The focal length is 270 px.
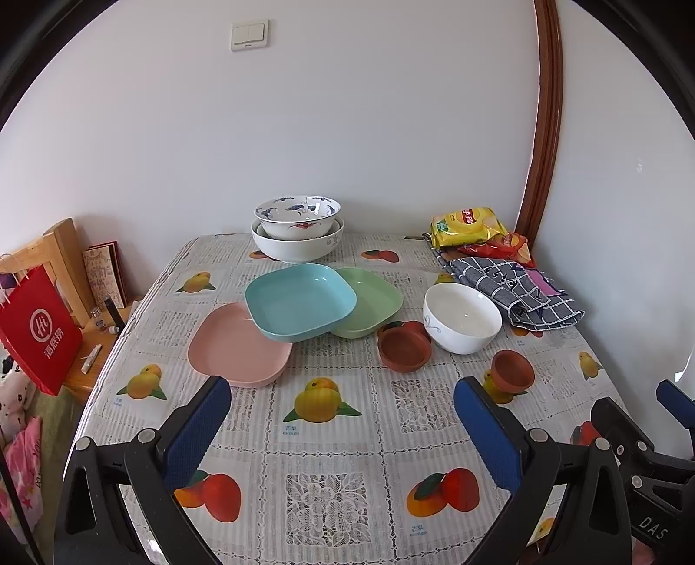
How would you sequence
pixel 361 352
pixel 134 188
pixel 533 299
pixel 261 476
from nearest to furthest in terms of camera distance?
pixel 261 476 → pixel 361 352 → pixel 533 299 → pixel 134 188

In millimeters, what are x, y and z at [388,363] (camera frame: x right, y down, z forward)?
(56, 74, 318)

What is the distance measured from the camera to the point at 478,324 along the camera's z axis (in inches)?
14.68

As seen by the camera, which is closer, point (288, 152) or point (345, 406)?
point (345, 406)

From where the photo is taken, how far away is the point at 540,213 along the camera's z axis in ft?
2.028

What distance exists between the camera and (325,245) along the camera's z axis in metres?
0.497

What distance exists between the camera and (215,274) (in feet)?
1.603

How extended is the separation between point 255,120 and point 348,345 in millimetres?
540

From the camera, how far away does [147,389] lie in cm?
27.6

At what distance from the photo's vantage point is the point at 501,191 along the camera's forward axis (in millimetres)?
638

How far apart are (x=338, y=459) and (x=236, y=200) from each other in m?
0.610

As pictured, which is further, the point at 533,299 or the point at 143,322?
the point at 533,299

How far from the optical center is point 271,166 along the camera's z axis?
0.564 meters

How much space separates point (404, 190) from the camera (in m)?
0.630

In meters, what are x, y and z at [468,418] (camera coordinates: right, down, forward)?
(0.050, 0.047, 0.092)

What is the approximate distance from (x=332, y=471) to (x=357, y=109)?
675 mm

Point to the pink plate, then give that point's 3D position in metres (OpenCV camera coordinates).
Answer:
(237, 348), at (-0.146, 0.063, 0.346)

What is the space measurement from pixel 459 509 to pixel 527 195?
82.7cm
